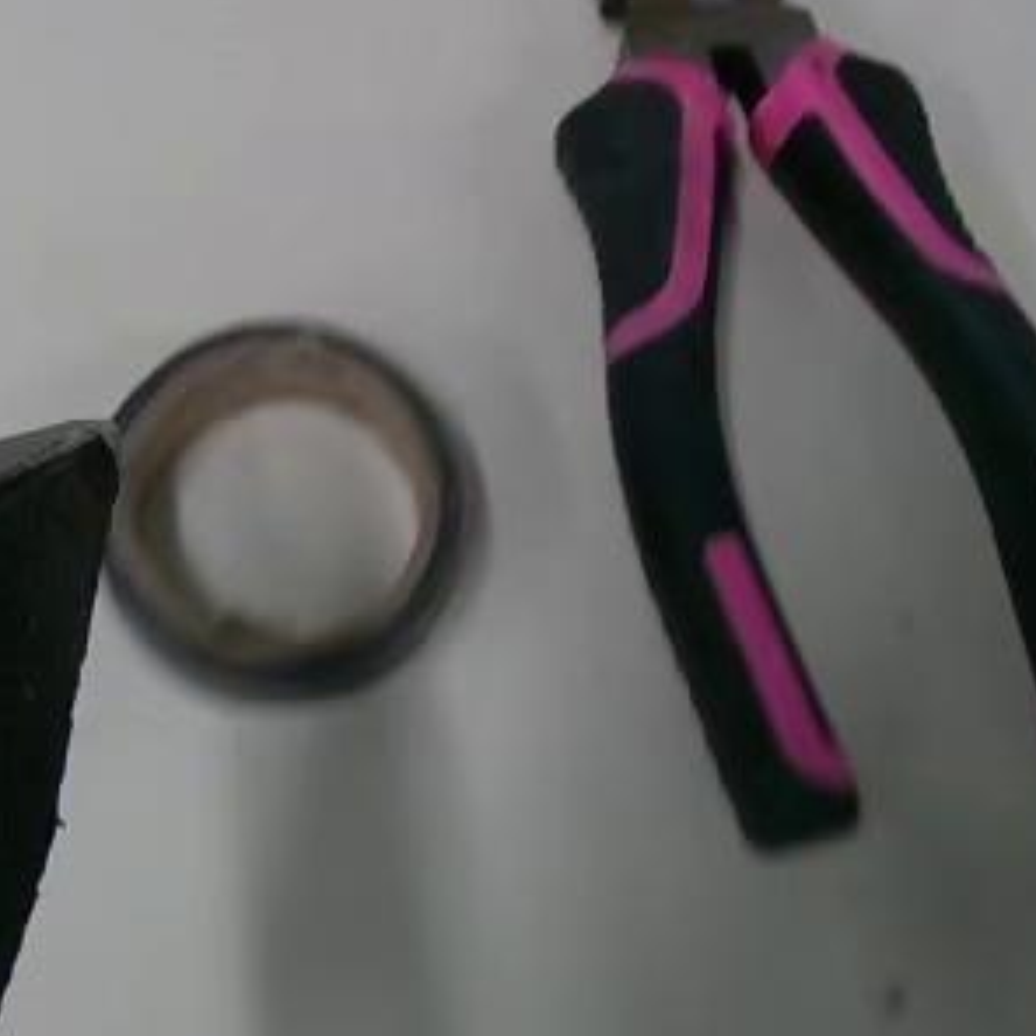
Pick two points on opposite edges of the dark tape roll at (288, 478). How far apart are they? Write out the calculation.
Actual span: about 4.5 cm
Edges: (288, 323), (288, 698)
Apparent span = 698 - 323 = 375 px
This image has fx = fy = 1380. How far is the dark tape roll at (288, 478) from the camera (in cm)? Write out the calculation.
Depth = focal length * actual span / apparent span = 1380 * 4.5 / 375 = 16.6 cm
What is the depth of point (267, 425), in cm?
16.9
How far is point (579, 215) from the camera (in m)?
0.192
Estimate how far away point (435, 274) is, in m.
0.185
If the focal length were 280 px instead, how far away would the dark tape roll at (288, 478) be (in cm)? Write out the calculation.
Depth = focal length * actual span / apparent span = 280 * 4.5 / 375 = 3.4 cm
